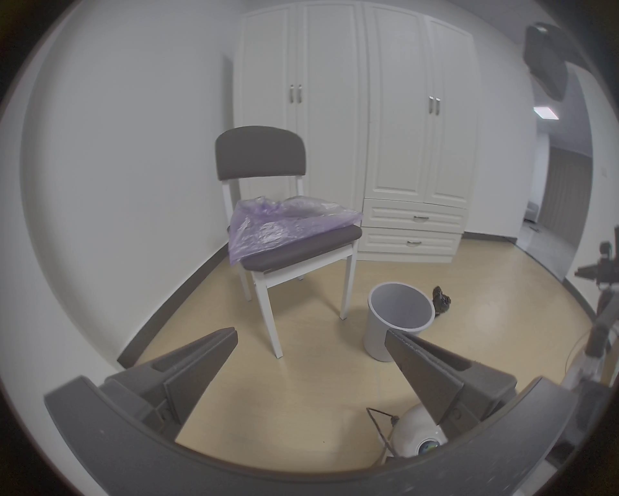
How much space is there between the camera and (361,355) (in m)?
0.558

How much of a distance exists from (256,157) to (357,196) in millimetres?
621

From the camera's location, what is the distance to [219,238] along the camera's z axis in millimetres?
1157

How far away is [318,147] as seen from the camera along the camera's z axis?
33.58 inches

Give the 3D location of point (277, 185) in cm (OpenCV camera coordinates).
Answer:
(-19.6, -38.8, 98.5)

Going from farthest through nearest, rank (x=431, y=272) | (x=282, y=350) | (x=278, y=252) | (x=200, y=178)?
(x=431, y=272), (x=200, y=178), (x=282, y=350), (x=278, y=252)

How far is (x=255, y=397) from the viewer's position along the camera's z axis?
0.421 m

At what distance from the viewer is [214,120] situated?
0.899 metres

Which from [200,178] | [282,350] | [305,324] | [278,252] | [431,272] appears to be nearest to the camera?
[278,252]

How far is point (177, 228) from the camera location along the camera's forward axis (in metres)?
0.758

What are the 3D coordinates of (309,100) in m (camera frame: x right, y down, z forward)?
(0.004, -0.813, 0.728)

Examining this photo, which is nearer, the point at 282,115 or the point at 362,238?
the point at 282,115

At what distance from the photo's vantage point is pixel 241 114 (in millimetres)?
793

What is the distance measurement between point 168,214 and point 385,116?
4.158 feet

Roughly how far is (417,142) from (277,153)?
0.788m

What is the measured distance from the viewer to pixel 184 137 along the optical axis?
691 millimetres

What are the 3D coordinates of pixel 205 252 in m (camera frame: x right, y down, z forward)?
(-0.693, 0.026, 1.007)

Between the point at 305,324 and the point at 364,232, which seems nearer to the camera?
the point at 305,324

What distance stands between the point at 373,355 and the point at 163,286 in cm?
100.6

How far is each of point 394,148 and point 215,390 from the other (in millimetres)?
1382

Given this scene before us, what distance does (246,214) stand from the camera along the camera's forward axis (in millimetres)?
415

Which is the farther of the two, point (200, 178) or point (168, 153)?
point (200, 178)

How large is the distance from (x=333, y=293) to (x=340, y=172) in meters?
0.683
